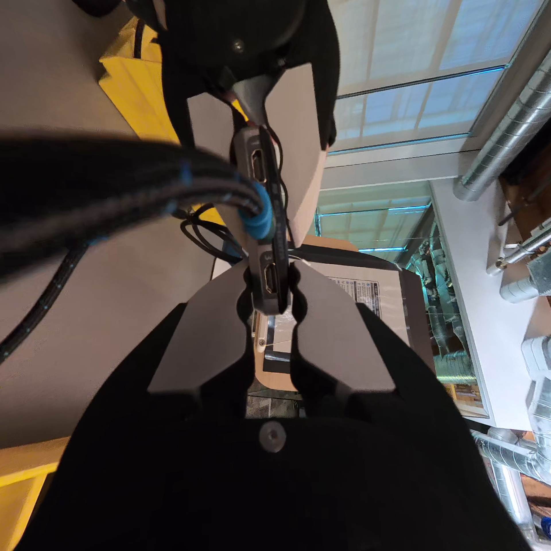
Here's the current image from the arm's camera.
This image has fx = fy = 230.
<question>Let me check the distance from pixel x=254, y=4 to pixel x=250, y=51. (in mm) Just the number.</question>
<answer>18</answer>
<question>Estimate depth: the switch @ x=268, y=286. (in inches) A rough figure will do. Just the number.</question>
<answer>5</answer>
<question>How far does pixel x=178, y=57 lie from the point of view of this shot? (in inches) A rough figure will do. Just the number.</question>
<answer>5</answer>
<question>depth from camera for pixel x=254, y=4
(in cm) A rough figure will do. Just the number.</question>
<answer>11</answer>
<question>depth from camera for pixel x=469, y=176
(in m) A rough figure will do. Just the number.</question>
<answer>2.77</answer>
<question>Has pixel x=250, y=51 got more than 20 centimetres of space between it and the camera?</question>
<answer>no</answer>
